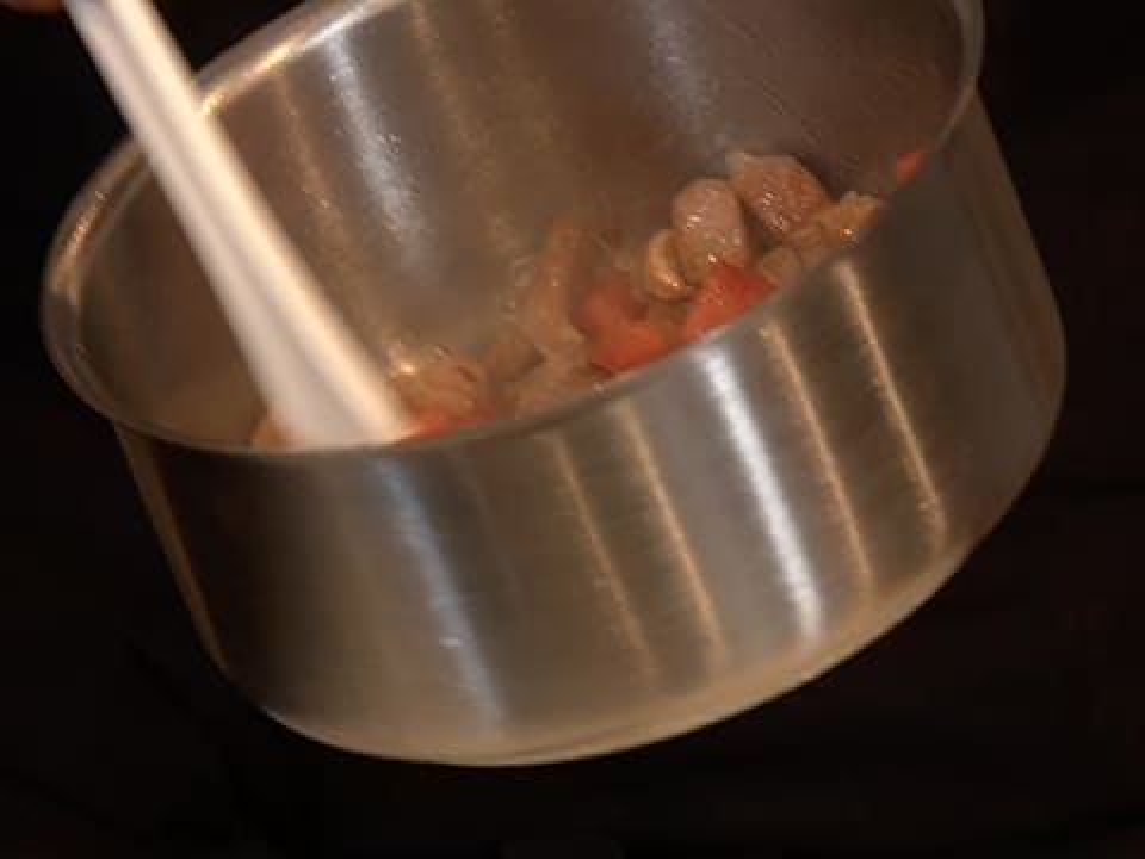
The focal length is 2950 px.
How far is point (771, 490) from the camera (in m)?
0.46
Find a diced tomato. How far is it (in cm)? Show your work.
Pixel: (723, 299)
Opposite edges: (685, 325), (762, 275)
Span in pixels = sqrt((762 - 685)^2 + (325 - 275)^2) = 92 px
True span ≈ 1.8 cm
Distance = focal length * true span / span in pixels = 2950 * 1.8 / 92 = 57.7 cm
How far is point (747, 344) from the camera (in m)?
0.45
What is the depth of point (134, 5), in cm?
52.5
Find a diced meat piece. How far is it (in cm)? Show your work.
Pixel: (556, 292)
Opposite edges: (547, 356), (568, 223)
Span in pixels = sqrt((568 - 547)^2 + (356 - 223)^2) = 135 px
True span ≈ 2.8 cm
Distance = focal length * true span / span in pixels = 2950 * 2.8 / 135 = 61.2 cm
